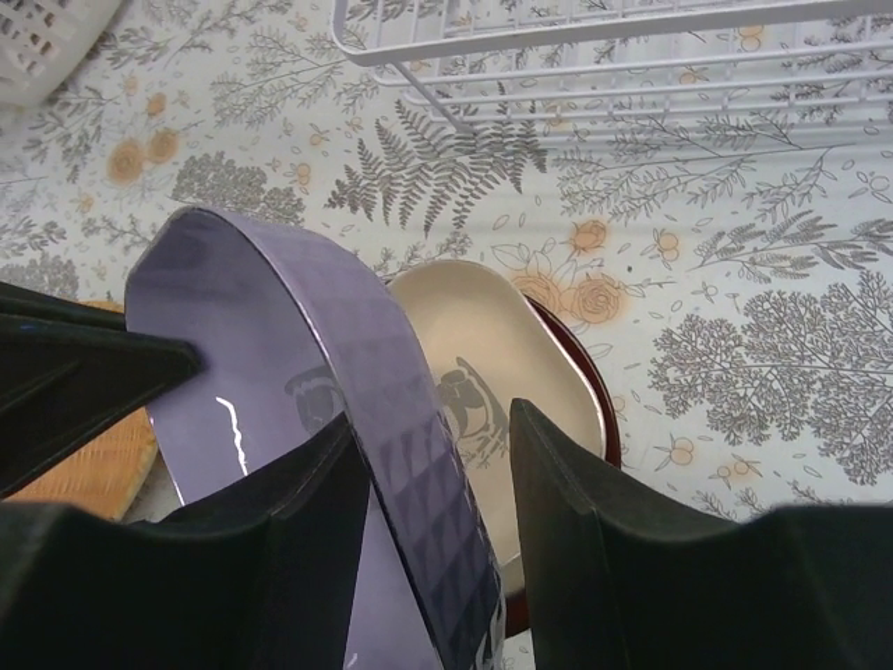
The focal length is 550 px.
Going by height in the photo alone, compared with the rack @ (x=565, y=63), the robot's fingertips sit lower.
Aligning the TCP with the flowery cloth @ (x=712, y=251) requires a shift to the right.
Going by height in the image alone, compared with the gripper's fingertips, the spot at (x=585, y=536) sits lower.
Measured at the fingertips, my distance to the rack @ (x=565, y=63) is 28 centimeters.
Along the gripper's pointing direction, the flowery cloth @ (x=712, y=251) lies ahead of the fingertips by 15 centimeters.
